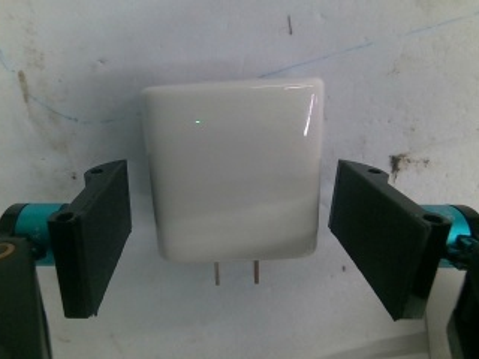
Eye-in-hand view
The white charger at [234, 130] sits 8.4 centimetres from the camera.
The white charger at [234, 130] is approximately 4.4 centimetres in width.
